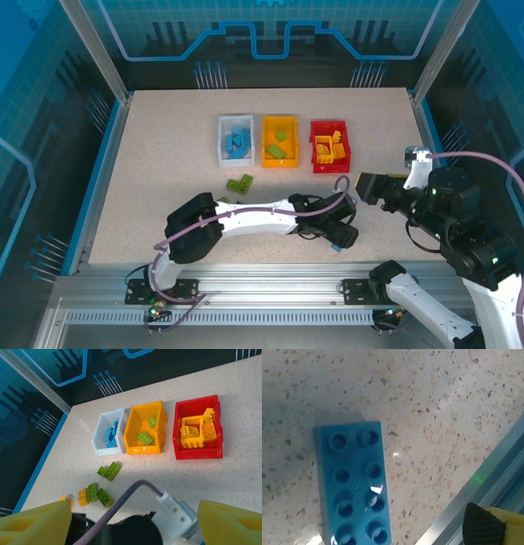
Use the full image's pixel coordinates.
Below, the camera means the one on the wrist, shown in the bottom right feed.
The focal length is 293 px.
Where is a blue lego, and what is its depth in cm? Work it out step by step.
Location: (352, 489)
Endpoints: (320, 492), (386, 486)
Size in the image = √((386 - 320)² + (492 - 486)²) = 66 px
Actual size ≈ 3.3 cm
Depth = focal length × actual size / size in the image = 293 × 3.3 / 66 = 14.7 cm
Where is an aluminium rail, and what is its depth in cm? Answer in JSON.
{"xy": [504, 459], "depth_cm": 19.6}
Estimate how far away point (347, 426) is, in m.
0.14
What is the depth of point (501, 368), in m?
0.20
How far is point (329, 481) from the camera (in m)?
0.14
